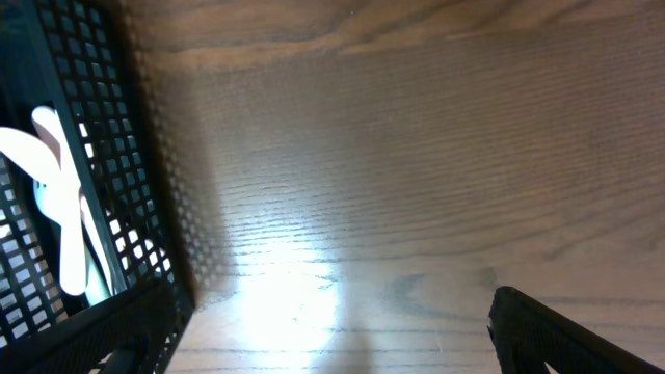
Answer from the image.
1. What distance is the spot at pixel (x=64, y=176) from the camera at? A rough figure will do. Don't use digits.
twenty-five centimetres
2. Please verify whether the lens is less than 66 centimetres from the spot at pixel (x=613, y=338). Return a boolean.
true
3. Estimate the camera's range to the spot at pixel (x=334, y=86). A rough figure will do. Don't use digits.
twenty-five centimetres
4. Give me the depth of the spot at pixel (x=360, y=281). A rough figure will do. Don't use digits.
twenty-nine centimetres
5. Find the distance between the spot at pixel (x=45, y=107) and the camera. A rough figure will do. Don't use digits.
twenty-five centimetres
